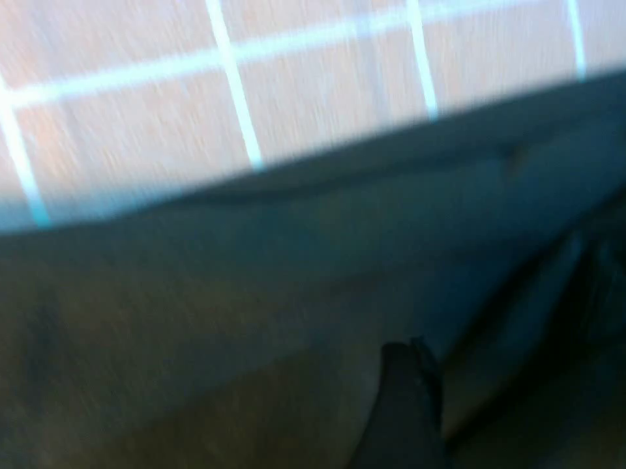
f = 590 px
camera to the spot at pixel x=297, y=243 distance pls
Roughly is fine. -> Roughly 0.14 m from the viewpoint.
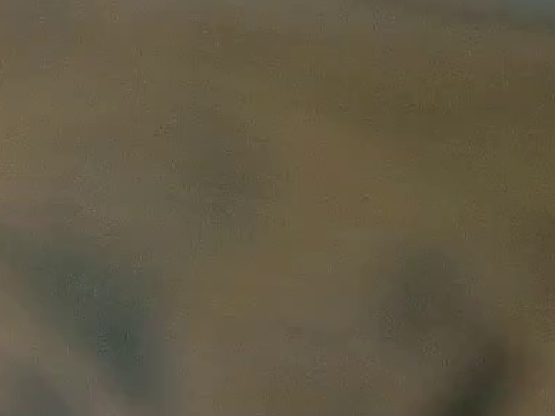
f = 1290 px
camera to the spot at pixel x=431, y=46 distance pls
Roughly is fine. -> Roughly 0.25 m from the viewpoint.
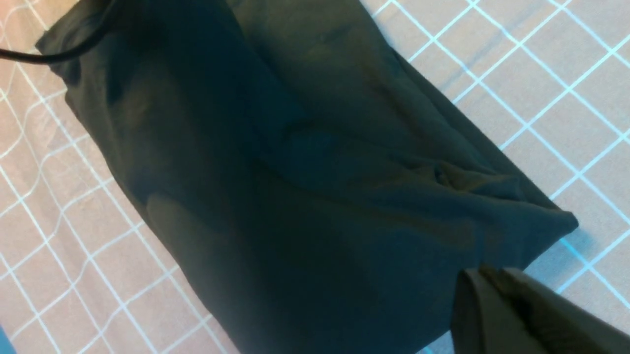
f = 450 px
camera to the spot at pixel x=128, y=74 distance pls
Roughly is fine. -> Roughly 0.30 m from the viewpoint.
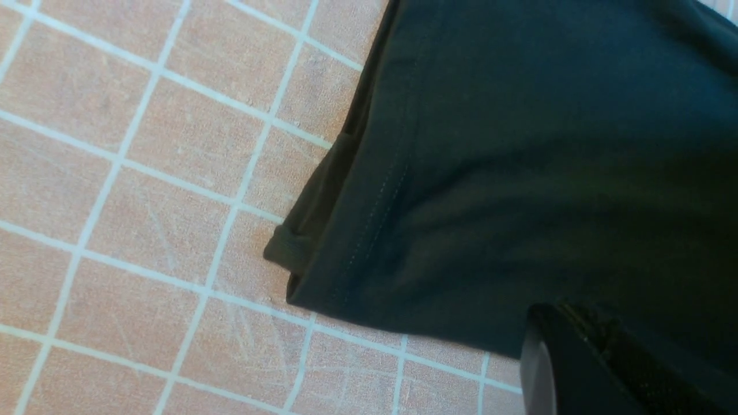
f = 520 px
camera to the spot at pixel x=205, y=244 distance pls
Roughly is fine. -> Roughly 0.22 m from the viewpoint.
